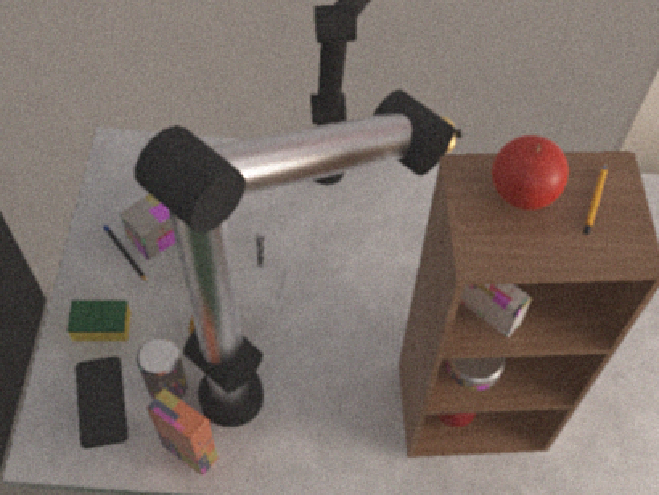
Input: The phone seen at (100, 402): more than 9.3ft from the lens or not? Yes or no?
Output: no
Input: Distance of the point at (494, 249) from the lens? No need to be exact.
Output: 3ft
Input: Camera distance of the can seen at (161, 367)? No need to be exact.
Output: 5ft
Input: distance camera the sponge seen at (98, 320)
No need to be exact.
Output: 5ft
Input: Along the viewing direction, how far away is the box seen at (184, 431)? No need to be exact.
Output: 4ft
Input: Which is further into the scene, the point at (192, 460) or the point at (293, 182)?
Output: the point at (192, 460)
Input: Please tell me the depth of the point at (648, 237) as seen from the camera. No need to be exact.
Output: 3ft
